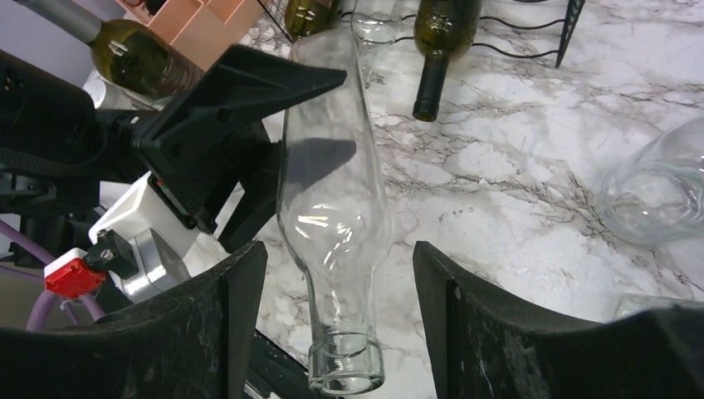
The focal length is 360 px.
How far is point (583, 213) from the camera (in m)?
0.397
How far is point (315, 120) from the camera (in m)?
0.225
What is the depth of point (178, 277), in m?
0.202
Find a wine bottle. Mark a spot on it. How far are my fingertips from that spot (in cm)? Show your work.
Where the fingertips would meet: pixel (341, 247), depth ≈ 14.9 cm
Wine bottle: pixel (311, 17), depth ≈ 47.1 cm
Forward = object depth − fingertip depth = 47.1 − 14.9 = 32.2 cm
Right of the fingertips ≈ -5.0 cm
Down from the fingertips ≈ -26.1 cm
Straight-line distance = √(forward² + right² + down²) = √(32.2² + (-5.0)² + (-26.1)²) = 41.7 cm
